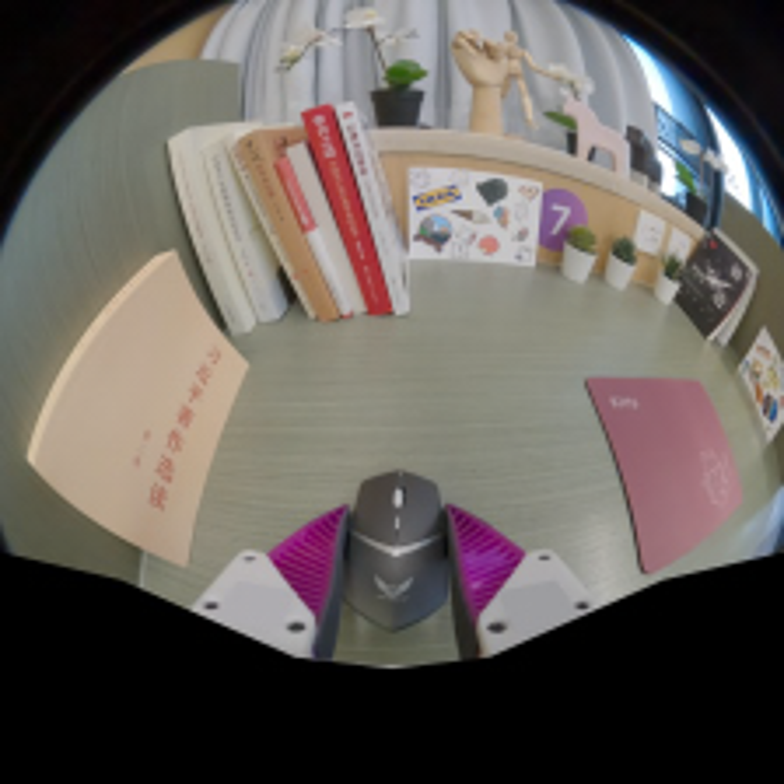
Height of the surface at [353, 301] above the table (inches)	1
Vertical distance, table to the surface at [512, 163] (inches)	7
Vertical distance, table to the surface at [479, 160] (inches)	7
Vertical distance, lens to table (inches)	8
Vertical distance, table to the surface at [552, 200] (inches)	5
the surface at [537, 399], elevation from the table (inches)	0
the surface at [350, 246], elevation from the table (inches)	4
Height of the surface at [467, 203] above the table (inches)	4
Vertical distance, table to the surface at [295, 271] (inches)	3
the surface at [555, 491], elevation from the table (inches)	0
